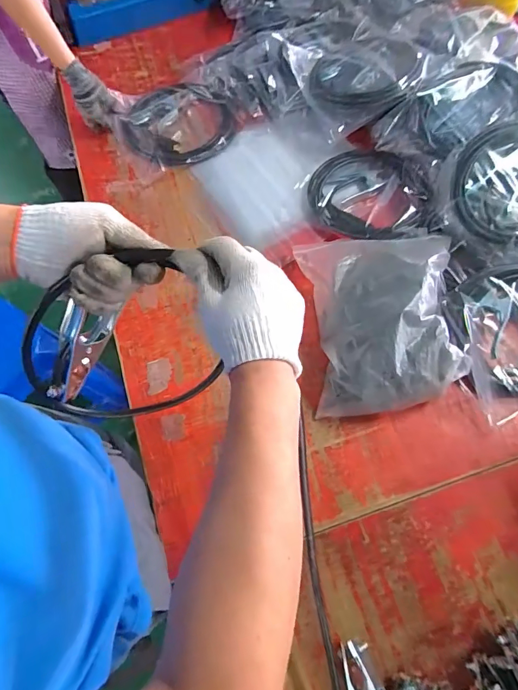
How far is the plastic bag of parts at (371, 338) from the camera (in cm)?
71.5
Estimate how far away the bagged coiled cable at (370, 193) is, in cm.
82.8
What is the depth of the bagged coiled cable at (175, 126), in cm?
91.9
